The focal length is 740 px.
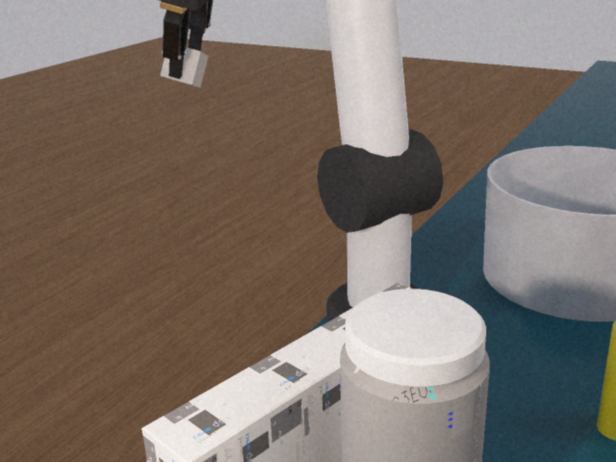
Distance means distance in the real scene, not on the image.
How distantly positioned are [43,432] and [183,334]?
0.476 meters

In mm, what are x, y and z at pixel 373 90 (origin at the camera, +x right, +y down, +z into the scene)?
(44, -94, 501)

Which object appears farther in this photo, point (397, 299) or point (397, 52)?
point (397, 52)

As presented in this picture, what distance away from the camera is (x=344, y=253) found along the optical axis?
8.142ft

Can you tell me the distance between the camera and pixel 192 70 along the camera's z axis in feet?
2.573

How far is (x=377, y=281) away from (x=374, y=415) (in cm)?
22.4

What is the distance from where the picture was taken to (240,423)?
1.200ft

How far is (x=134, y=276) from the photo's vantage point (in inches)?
93.74

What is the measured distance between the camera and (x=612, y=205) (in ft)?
2.364

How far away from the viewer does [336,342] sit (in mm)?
428

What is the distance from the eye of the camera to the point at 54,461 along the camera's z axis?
5.290ft

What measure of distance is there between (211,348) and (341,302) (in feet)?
4.794

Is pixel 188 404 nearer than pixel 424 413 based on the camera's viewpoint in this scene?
No

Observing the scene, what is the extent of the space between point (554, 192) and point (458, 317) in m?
0.433

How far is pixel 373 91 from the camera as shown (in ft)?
1.643

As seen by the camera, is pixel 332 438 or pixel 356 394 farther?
pixel 332 438

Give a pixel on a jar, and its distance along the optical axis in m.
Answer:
[413,379], 0.319 m

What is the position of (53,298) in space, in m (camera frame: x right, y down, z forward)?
(-0.776, 0.207, 2.267)
